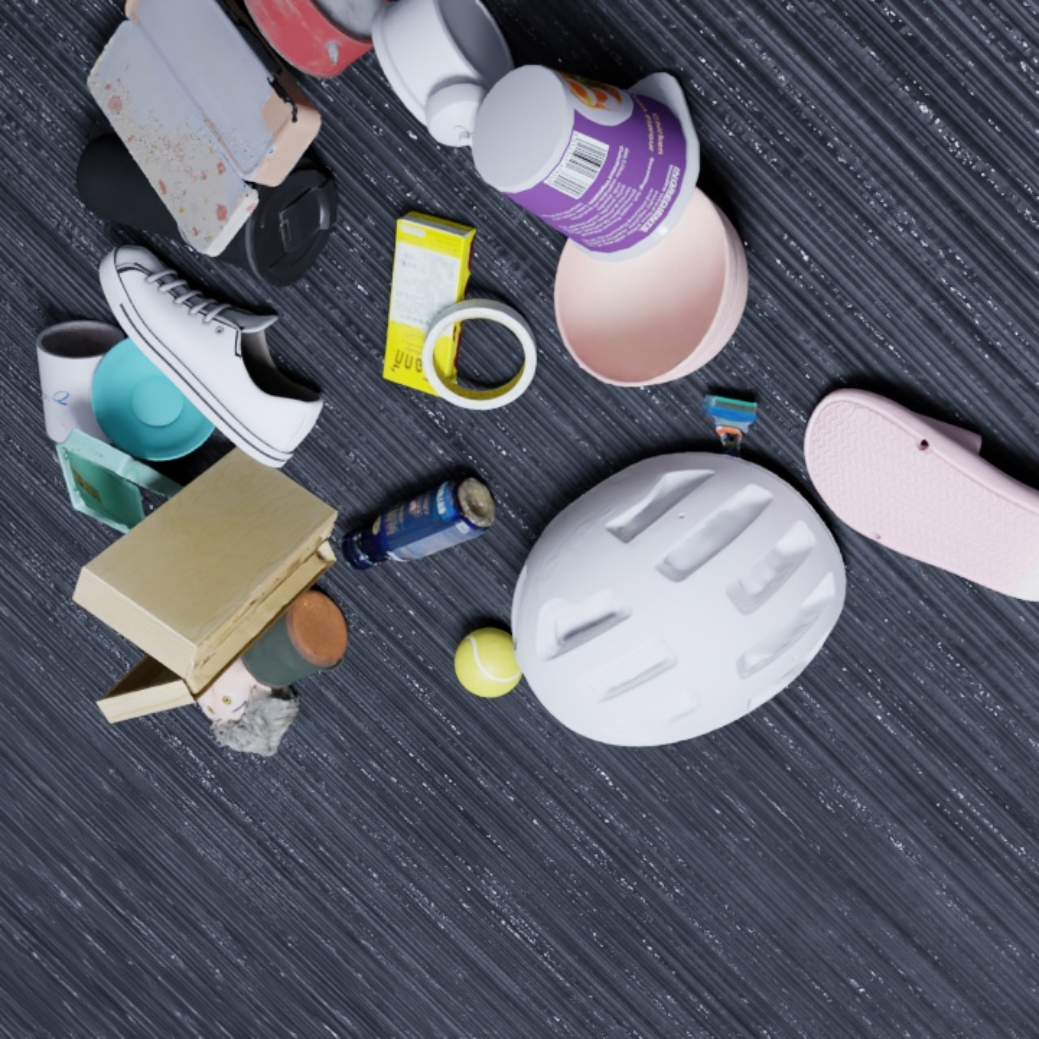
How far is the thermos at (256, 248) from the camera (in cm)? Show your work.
Opposite edges: (78, 197), (335, 223)
Physical size across the line of sight ~ 21.9 cm
Size in pixels = sqrt((335 - 78)**2 + (223 - 197)**2) = 258 px
Focal length ~ 1320 px
Distance = focal length * physical size / size in pixels = 1320 * 21.9 / 258 = 112.0 cm
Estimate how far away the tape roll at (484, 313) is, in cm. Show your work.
Opposite edges: (421, 354), (538, 354)
Physical size across the line of sight ~ 9.7 cm
Size in pixels = 538 - 421 = 117 px
Distance = focal length * physical size / size in pixels = 1320 * 9.7 / 117 = 109.4 cm
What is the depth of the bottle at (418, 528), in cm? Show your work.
Opposite edges: (343, 557), (493, 496)
Physical size across the line of sight ~ 14.9 cm
Size in pixels = sqrt((493 - 343)**2 + (557 - 496)**2) = 162 px
Distance = focal length * physical size / size in pixels = 1320 * 14.9 / 162 = 121.4 cm
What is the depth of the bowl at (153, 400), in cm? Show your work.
Opposite edges: (102, 357), (194, 451)
Physical size across the line of sight ~ 12.7 cm
Size in pixels = sqrt((194 - 102)**2 + (451 - 357)**2) = 132 px
Distance = focal length * physical size / size in pixels = 1320 * 12.7 / 132 = 127.0 cm
